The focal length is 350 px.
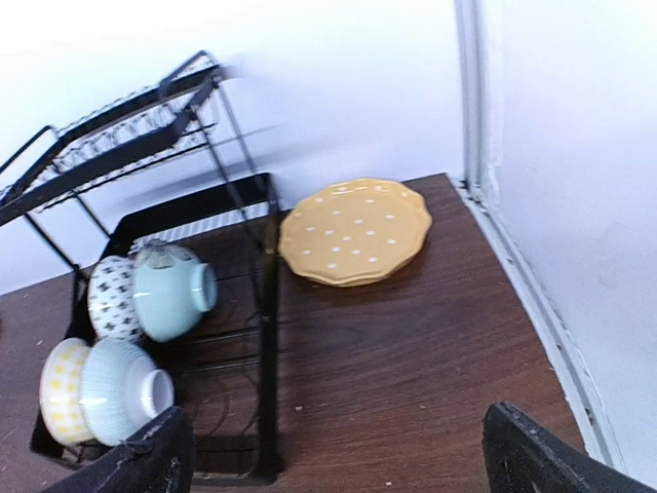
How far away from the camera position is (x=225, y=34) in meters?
0.356

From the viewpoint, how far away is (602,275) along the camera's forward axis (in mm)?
256

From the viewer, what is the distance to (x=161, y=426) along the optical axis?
3.10 inches

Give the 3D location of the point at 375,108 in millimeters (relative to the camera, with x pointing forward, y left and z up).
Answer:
(444, -56, 182)

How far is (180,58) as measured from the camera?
366mm

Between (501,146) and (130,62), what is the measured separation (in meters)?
0.503

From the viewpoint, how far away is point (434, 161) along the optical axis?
0.509m

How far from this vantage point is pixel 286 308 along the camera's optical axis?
0.399 m

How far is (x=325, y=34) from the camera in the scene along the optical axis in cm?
37.2

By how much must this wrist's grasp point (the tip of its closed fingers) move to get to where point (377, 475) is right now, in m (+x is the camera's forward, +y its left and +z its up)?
(0.157, -0.036, -0.140)

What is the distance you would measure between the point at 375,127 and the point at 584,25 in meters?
0.310

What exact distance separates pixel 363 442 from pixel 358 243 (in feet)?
0.763

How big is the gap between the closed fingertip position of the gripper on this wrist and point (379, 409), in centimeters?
22.6

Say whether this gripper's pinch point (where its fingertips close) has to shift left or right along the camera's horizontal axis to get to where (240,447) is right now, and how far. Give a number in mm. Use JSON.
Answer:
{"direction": "left", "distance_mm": 87}

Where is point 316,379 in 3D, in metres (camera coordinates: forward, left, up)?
(0.327, 0.016, -0.134)

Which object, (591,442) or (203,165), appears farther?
(203,165)

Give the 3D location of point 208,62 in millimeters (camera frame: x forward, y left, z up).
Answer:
(376, 155, 226)

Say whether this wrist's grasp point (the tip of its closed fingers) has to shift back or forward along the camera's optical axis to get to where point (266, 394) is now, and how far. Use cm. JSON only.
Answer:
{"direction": "forward", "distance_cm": 18.1}

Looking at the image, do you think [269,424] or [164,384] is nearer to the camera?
[269,424]

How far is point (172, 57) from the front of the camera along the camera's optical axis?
0.363 meters

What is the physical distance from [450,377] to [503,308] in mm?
96

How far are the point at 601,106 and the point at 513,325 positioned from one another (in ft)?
0.735

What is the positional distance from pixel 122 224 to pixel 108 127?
0.172m

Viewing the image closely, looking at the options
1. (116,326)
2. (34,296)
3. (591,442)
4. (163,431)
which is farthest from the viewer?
(34,296)

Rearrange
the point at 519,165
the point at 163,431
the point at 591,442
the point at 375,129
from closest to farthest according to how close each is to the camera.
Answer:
1. the point at 163,431
2. the point at 591,442
3. the point at 519,165
4. the point at 375,129

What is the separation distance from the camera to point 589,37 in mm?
190

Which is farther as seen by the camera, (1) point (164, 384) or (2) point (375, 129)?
(2) point (375, 129)
